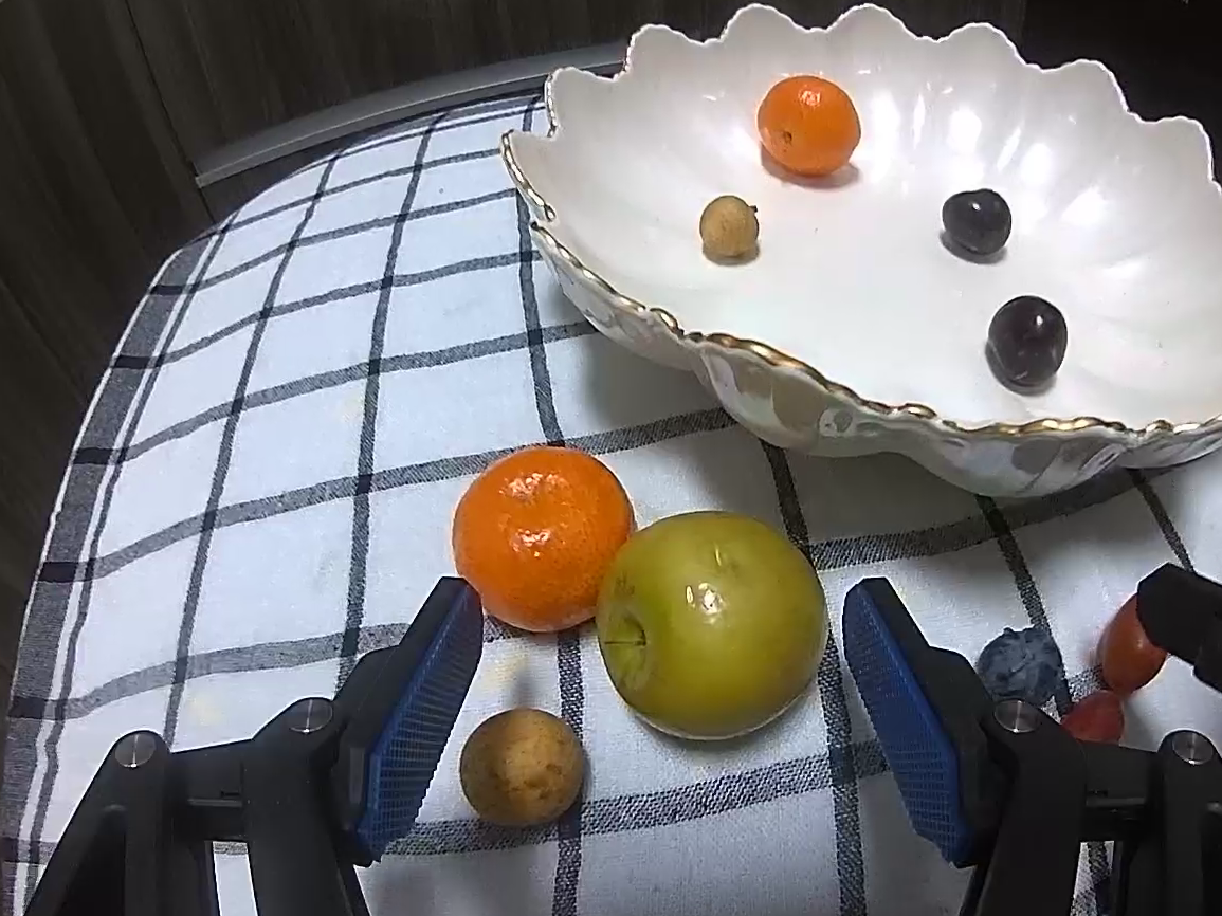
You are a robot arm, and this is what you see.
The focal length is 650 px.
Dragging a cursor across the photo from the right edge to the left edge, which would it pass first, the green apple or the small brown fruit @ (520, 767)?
the green apple
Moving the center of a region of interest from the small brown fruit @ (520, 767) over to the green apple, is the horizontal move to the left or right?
right
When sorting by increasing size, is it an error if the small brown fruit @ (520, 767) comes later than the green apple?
yes
